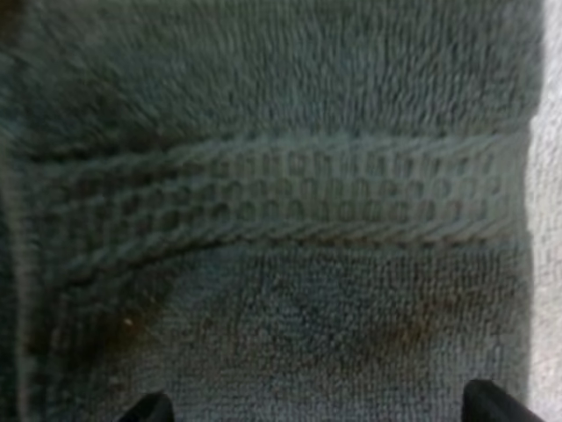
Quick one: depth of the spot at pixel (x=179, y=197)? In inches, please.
4.8 in

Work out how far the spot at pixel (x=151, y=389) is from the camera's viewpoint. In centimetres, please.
12.5 cm

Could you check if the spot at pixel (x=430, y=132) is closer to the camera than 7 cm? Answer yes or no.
no

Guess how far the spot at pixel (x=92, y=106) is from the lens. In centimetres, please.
11.8 cm

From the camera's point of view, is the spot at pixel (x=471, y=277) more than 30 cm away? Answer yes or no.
no

